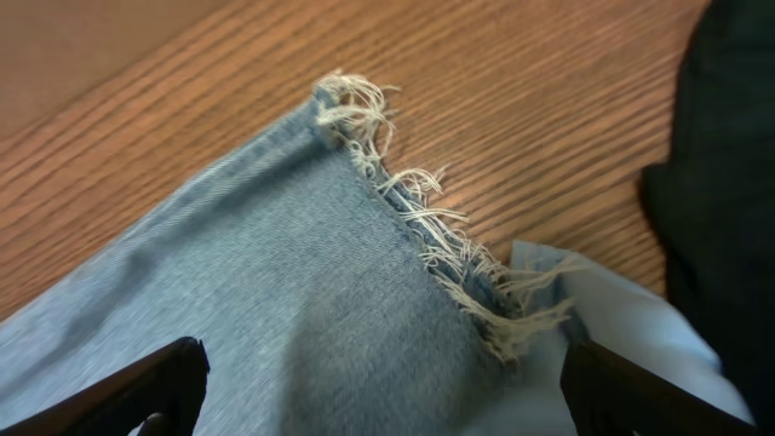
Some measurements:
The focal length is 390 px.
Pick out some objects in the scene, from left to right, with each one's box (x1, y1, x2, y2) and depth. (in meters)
blue denim fabric: [0, 91, 513, 435], 0.153 m
black cloth: [642, 0, 775, 434], 0.124 m

